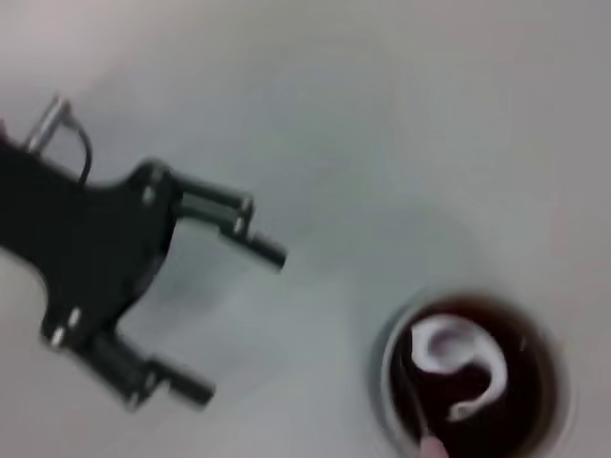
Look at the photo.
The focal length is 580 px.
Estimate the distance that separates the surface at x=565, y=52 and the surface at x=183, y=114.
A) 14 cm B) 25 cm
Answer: B)
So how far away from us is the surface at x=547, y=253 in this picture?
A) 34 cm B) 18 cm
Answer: A)
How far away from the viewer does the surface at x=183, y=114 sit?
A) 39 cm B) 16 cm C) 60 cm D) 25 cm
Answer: A)
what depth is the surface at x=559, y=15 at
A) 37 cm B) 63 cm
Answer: A)
